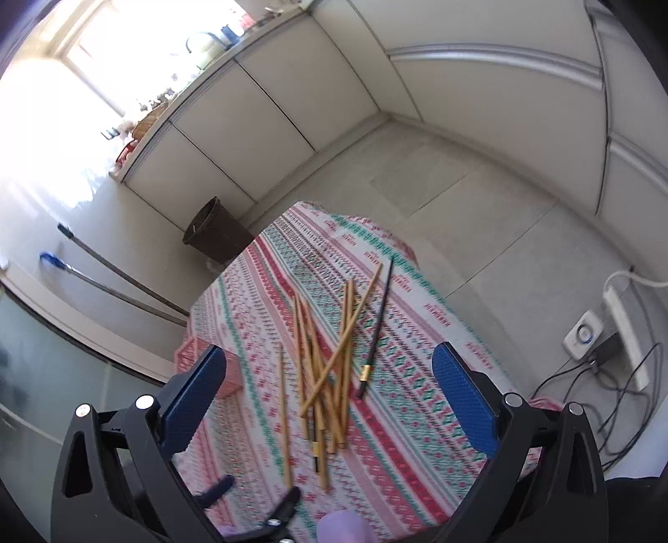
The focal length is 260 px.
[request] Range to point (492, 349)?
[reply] 43.8 centimeters.
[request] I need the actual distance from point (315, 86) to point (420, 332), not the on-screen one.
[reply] Best guess: 117.3 centimeters.
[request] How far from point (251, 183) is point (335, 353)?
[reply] The distance is about 112.6 centimeters.
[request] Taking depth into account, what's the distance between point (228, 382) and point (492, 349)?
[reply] About 50.7 centimeters, straight-line.
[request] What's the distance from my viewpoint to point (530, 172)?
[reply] Roughly 49.6 centimeters from the viewpoint.
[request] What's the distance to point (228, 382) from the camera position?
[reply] That's 38.4 centimeters.
